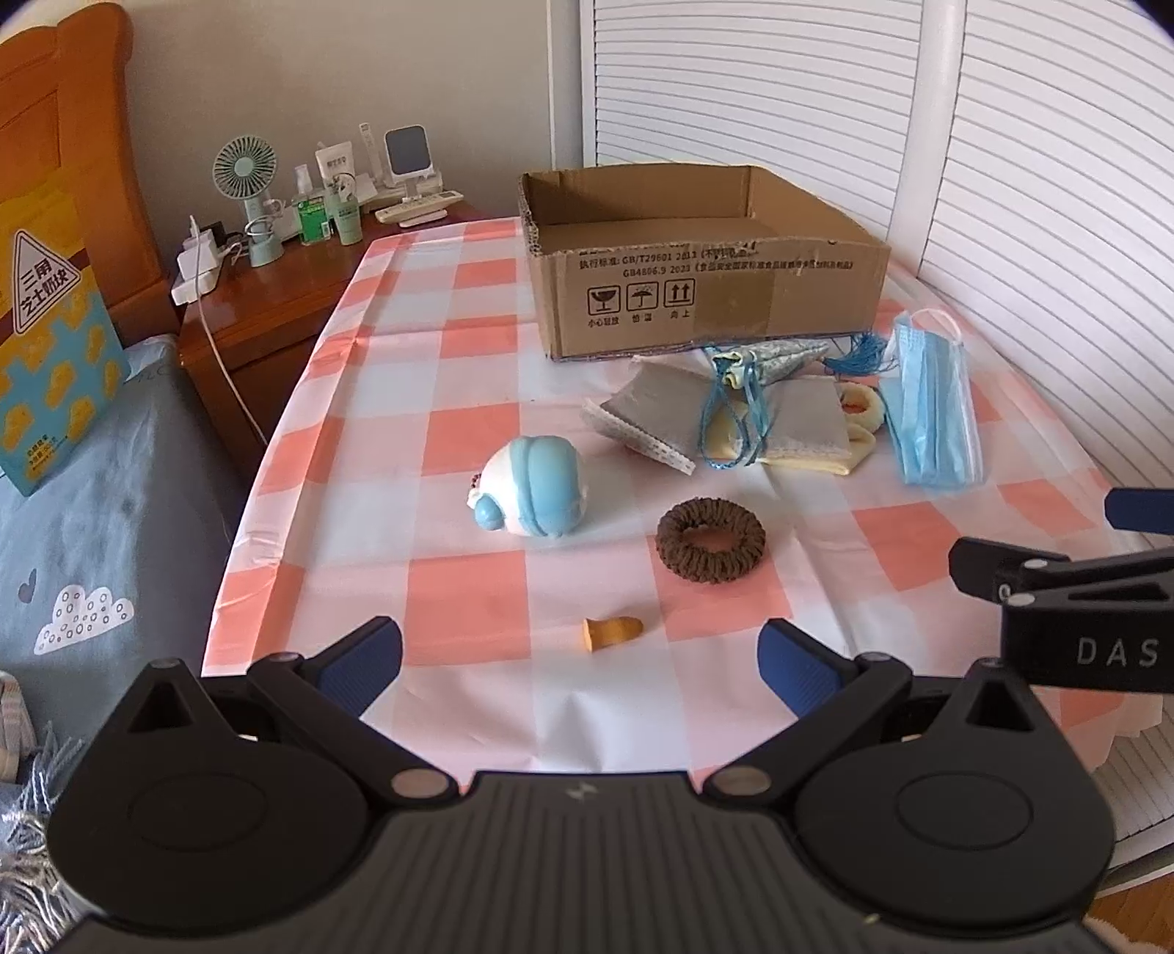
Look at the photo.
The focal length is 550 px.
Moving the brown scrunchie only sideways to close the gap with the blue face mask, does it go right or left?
Right.
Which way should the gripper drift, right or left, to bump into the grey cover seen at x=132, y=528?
Left.
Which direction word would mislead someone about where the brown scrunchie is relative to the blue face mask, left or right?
Right.
